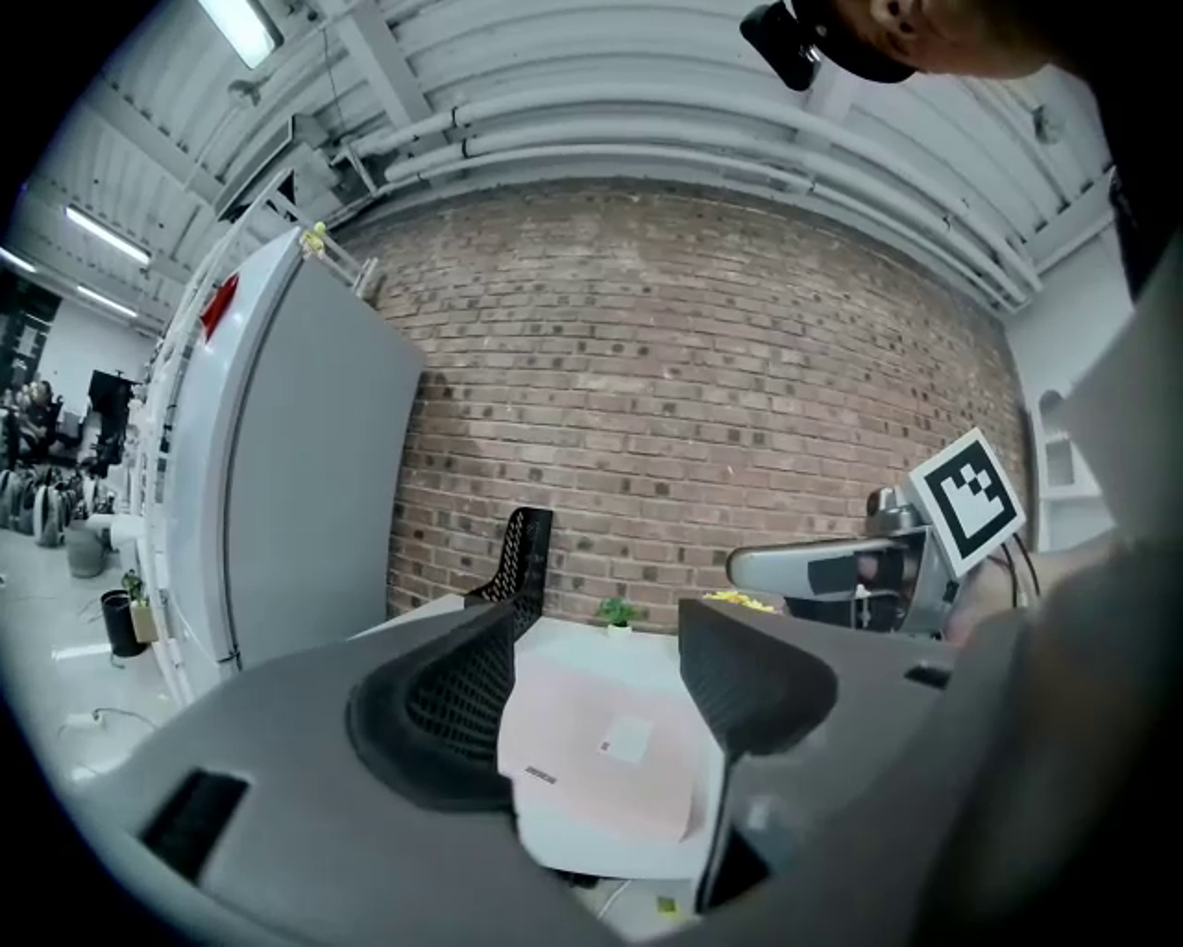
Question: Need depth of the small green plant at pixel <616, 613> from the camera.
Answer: 0.658 m

